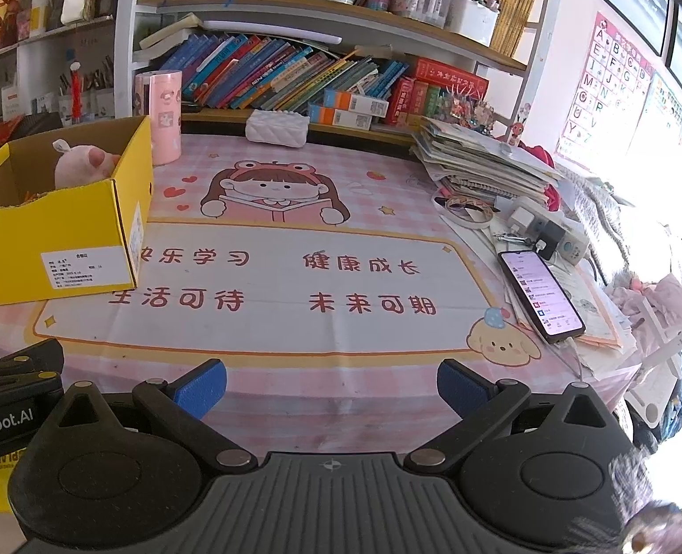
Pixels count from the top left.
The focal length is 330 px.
How far is point (236, 249) from me, looking through this camera?
=> 14.0 inches.
Between point (219, 76) and point (80, 373), which is at greater depth?
=> Point (219, 76).
Is point (592, 313) nearer the camera than point (91, 391) is?
=> No.
How far does the camera sit from point (386, 493)?
=> 1.8 inches.
Work out how far point (409, 93) is from the camera's viewpoint.
=> 28.7 inches.
